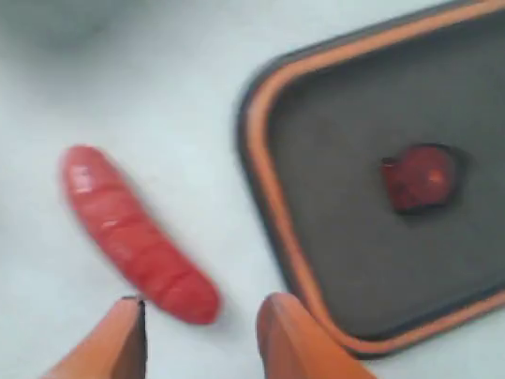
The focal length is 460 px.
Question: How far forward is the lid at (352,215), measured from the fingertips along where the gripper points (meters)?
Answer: 0.12 m

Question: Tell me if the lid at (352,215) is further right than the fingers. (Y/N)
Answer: Y

